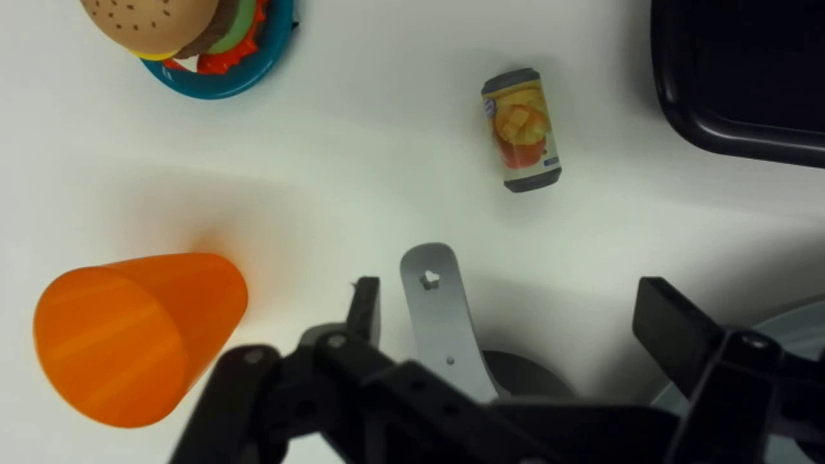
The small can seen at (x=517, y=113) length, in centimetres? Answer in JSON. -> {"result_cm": 5.4}
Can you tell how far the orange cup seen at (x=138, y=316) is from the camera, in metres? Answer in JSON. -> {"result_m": 0.270}
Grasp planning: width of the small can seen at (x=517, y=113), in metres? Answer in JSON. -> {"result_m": 0.026}
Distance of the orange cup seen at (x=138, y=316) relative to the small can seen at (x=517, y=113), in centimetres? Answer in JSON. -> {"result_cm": 23.5}
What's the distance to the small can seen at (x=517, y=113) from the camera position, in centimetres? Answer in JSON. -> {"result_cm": 21.1}
